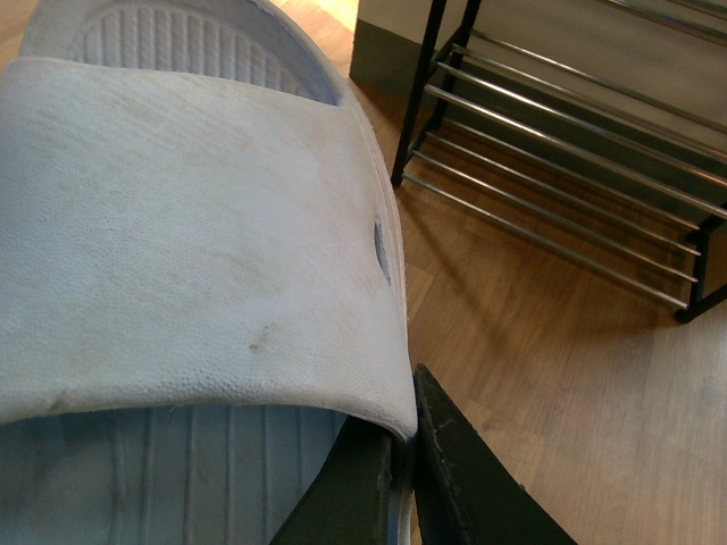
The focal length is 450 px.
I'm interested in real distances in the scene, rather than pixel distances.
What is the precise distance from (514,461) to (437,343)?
16.8 cm

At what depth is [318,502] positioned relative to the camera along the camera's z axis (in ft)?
0.197

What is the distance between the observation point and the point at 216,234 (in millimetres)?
67

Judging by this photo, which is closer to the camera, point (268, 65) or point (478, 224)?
point (268, 65)

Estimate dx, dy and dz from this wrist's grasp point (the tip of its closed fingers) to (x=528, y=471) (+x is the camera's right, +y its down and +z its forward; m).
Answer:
(0.182, 0.201, 0.417)

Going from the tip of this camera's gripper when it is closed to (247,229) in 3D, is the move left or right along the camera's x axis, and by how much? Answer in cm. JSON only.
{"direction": "left", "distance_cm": 2.6}

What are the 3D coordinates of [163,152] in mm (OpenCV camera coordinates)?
(-32, -20, 72)

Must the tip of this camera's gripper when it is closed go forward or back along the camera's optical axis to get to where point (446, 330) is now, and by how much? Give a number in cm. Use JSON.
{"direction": "forward", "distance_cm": 51.4}

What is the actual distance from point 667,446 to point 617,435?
0.063 m

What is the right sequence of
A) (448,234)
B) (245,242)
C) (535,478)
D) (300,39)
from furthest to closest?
(448,234)
(535,478)
(300,39)
(245,242)

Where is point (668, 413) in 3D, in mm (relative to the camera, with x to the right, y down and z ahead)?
(392, 175, 576)

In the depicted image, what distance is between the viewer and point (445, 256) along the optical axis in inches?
26.69

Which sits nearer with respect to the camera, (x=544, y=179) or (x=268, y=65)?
(x=268, y=65)

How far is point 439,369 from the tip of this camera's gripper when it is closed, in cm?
50.3

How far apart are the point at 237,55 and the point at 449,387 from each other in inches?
20.26

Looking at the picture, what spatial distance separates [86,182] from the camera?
67mm

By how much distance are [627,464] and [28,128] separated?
0.641 m

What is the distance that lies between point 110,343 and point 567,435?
592 mm

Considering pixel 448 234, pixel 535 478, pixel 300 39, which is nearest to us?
pixel 300 39

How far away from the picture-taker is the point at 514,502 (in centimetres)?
6.2

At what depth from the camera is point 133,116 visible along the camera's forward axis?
7.4cm

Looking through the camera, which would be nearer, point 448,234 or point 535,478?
point 535,478

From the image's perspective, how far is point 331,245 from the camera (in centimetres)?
7.7

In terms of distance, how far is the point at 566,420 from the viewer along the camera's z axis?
556 mm

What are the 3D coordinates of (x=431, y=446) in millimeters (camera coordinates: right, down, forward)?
(11, 27, 72)

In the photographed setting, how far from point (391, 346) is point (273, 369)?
0.026 metres

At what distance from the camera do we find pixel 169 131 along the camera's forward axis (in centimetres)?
7.4
